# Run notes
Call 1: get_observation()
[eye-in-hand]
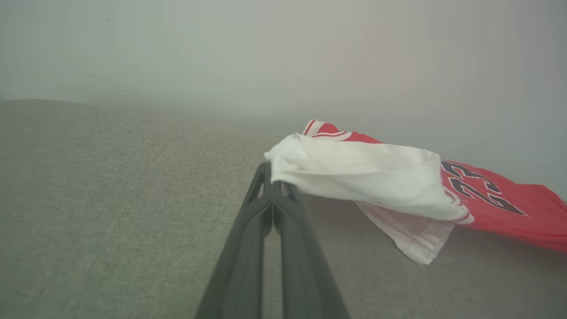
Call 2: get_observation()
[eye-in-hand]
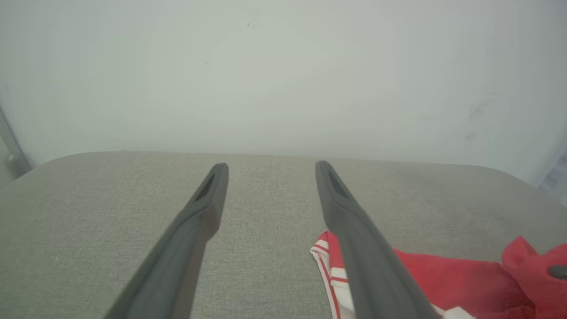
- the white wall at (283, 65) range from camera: 56.6 centimeters.
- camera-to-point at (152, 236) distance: 26.9 centimeters.
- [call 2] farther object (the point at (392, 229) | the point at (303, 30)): The point at (303, 30).
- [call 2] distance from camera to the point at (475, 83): 64.3 centimeters.
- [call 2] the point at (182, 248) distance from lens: 6.4 centimeters.
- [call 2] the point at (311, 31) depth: 53.3 centimeters.
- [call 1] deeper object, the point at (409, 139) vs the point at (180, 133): The point at (409, 139).
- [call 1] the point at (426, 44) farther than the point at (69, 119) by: 9.9 centimeters.
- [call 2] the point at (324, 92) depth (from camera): 61.1 centimeters.
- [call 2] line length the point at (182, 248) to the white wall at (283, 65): 57.2 centimeters.
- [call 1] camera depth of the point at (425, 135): 45.9 centimeters.
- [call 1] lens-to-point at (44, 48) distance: 37.2 centimeters.
